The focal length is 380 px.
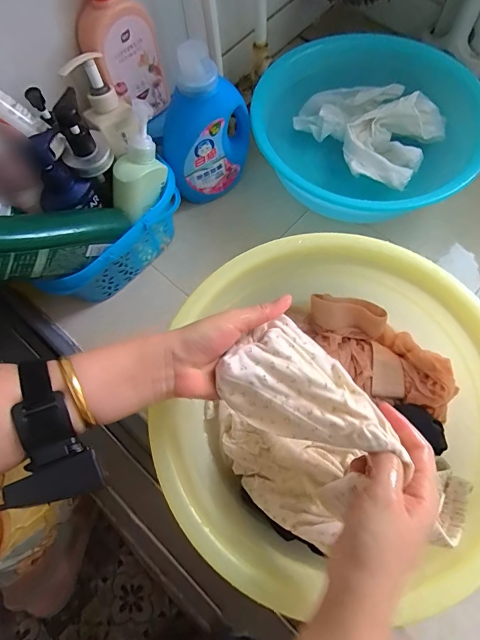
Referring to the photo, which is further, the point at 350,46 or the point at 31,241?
the point at 350,46

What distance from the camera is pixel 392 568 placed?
0.797ft

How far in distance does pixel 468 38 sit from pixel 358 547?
855 millimetres

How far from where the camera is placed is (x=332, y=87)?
66.6 cm

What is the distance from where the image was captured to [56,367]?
300mm

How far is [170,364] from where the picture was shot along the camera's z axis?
315 mm

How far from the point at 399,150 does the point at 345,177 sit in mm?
93

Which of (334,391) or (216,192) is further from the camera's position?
(216,192)

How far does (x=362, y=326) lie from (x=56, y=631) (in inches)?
28.14

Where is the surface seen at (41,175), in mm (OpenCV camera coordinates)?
(-238, -173, 452)

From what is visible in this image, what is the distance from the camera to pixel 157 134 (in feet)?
1.95

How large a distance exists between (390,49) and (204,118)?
1.161 feet

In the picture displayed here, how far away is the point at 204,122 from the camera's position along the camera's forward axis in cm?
53.0

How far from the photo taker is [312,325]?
0.53 m

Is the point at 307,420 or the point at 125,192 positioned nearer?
the point at 307,420

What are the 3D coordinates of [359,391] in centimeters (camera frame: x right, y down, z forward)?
(10.3, 6.2, 32.7)

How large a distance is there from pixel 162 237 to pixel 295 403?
38.8cm

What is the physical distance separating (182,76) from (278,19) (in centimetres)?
39.0

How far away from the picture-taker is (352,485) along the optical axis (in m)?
0.30

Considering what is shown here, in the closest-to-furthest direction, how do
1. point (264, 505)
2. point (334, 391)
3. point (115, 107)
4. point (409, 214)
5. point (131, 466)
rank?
point (334, 391)
point (264, 505)
point (115, 107)
point (131, 466)
point (409, 214)

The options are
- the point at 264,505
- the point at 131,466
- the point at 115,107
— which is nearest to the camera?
the point at 264,505

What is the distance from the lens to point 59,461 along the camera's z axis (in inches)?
11.31

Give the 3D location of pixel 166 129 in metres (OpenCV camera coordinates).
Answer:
(-0.112, -0.294, 0.581)
